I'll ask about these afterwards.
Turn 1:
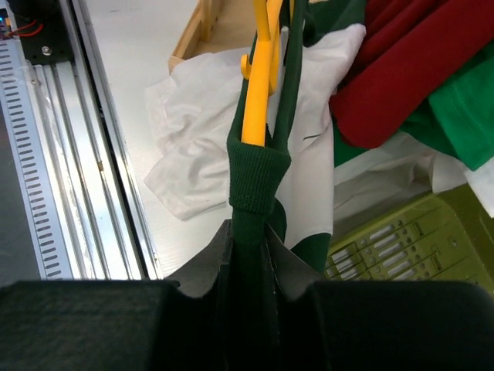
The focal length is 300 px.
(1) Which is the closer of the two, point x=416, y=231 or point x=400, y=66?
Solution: point x=400, y=66
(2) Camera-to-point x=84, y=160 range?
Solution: 46.3 cm
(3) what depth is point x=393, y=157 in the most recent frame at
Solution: 45.9 cm
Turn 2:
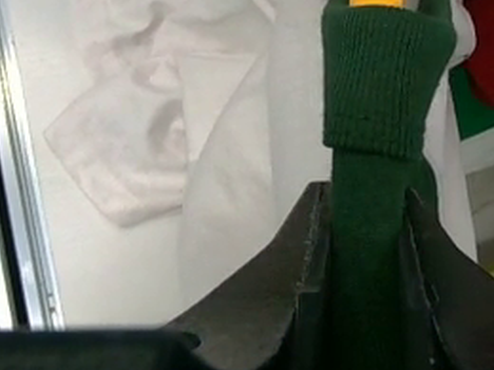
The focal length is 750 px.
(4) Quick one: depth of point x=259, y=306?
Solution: 8.9 cm
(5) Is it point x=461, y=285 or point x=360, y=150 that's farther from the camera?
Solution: point x=360, y=150
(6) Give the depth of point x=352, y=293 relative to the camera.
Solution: 11.7 cm
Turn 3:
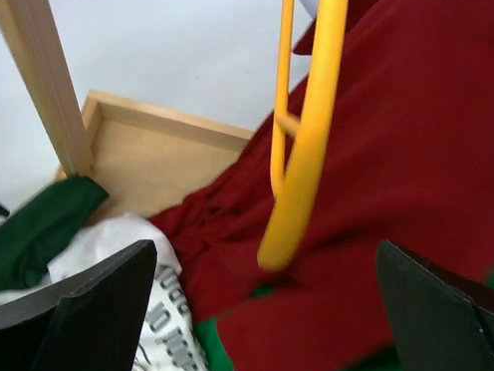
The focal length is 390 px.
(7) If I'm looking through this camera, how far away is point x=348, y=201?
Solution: 20.8 cm
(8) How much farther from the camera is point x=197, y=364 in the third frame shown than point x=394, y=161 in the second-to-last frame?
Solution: 29.9 cm
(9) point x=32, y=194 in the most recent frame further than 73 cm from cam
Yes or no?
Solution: no
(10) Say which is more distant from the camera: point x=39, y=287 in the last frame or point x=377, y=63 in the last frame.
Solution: point x=39, y=287 in the last frame
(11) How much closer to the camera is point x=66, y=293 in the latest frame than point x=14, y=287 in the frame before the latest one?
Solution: 44.2 cm
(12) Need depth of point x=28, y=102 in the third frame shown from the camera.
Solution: 59.3 cm
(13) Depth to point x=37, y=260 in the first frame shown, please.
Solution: 42.5 cm
